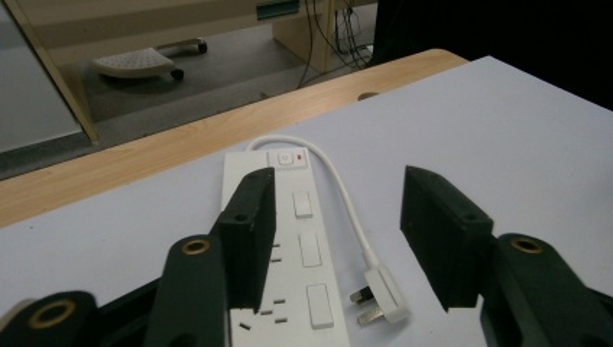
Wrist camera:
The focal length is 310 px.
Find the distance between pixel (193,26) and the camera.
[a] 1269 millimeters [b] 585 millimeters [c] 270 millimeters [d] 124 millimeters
[a]
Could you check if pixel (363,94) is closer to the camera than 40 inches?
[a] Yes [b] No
[a]
